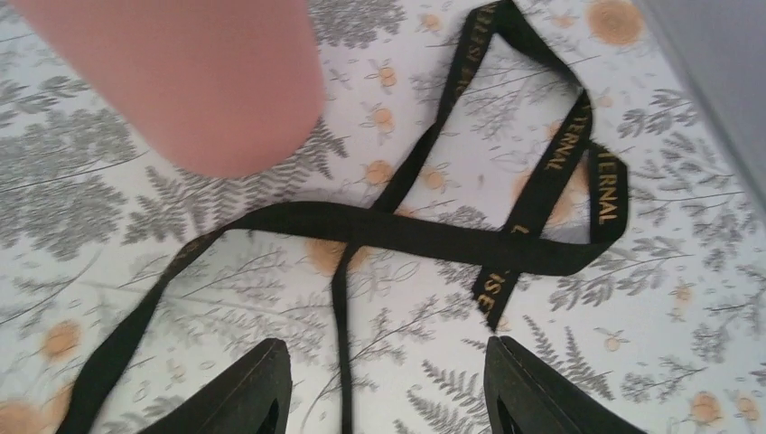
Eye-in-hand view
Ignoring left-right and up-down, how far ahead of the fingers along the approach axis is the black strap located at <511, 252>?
15.3 centimeters
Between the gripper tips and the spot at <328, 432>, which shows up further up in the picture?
The gripper tips
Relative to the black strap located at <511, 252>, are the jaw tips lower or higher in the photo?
Lower
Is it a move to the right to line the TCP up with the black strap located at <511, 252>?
Yes
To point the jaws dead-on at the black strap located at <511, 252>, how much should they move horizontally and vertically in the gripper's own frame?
Right: 7.8 centimeters / down: 5.7 centimeters
